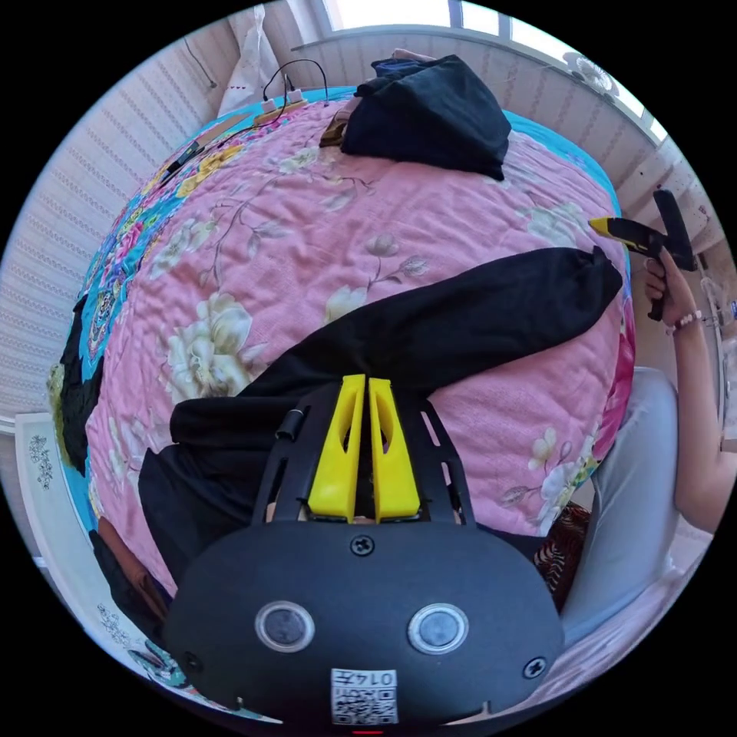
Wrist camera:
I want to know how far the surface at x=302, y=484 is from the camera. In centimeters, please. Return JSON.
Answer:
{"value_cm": 6.5}
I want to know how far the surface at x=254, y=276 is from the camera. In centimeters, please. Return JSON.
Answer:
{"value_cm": 19.7}
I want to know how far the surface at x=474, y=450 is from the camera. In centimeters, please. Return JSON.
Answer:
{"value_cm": 15.3}
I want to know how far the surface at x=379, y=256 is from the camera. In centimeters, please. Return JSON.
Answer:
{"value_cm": 18.0}
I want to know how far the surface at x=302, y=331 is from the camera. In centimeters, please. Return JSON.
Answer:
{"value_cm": 18.1}
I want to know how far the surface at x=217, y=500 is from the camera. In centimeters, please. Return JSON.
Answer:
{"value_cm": 15.4}
